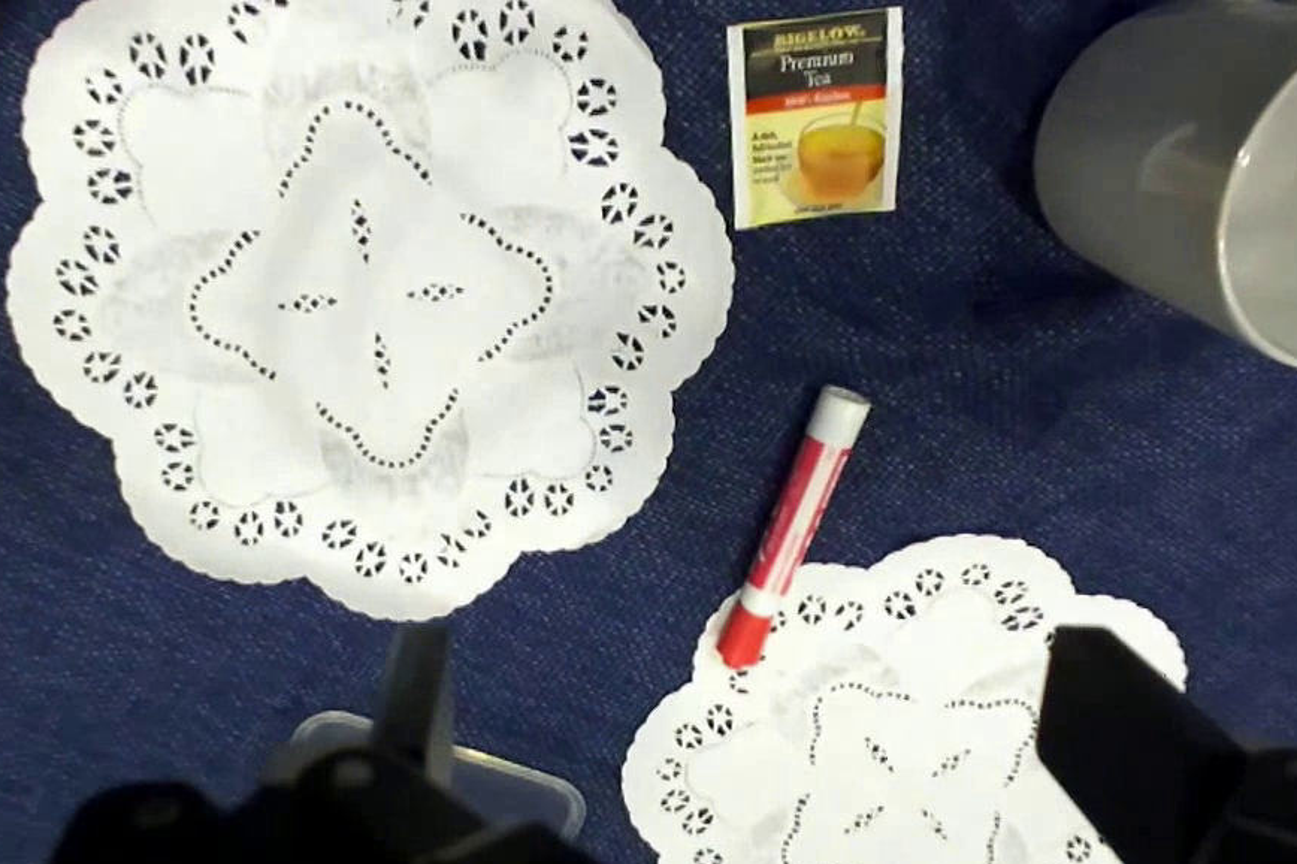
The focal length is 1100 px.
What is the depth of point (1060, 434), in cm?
42.0
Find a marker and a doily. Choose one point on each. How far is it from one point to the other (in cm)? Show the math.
Marker: pixel (837, 420), depth ≈ 39.2 cm
Doily: pixel (372, 281), depth ≈ 37.8 cm
Difference in the image plane ≈ 17.0 cm
Depth difference = 39.2 − 37.8 = 1.4 cm
Total distance = √(difference in the image plane² + depth difference²) = √(17.0² + 1.4²) = 17.1 cm
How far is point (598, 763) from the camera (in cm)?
47.0
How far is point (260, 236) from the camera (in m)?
0.37
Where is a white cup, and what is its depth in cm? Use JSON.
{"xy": [1263, 129], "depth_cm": 26.1}
